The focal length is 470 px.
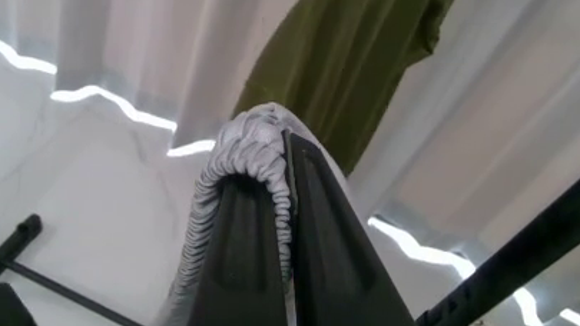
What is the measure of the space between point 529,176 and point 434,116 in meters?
0.314

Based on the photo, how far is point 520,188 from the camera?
1258 mm

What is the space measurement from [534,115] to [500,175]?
0.597ft

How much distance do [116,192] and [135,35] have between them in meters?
0.444

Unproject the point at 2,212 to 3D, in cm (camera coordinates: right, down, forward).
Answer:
(-66.9, 11.5, 100.3)

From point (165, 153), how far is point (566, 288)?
1.201 meters

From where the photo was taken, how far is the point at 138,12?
1.213 meters

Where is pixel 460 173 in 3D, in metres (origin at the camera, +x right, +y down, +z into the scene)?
(0.436, 0.026, 1.265)

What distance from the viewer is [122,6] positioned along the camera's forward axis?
1213 mm

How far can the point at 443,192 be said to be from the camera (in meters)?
1.308

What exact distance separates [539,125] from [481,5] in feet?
1.095

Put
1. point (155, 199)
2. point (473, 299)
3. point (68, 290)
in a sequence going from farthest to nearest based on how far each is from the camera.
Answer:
point (155, 199), point (68, 290), point (473, 299)

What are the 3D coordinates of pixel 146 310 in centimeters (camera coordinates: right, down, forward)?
(-31.5, 32.3, 98.6)

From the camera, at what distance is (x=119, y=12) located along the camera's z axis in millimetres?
1226

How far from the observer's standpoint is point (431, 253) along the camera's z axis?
1.433m

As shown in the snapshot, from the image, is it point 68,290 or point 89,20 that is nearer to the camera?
point 68,290

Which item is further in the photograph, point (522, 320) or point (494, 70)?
point (522, 320)

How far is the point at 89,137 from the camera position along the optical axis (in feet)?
4.176

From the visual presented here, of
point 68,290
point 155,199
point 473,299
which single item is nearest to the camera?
point 473,299

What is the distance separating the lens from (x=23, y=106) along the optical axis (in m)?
1.258

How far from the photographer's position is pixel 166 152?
135.1 cm

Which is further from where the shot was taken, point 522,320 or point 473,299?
point 522,320

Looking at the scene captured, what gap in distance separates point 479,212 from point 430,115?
364 mm
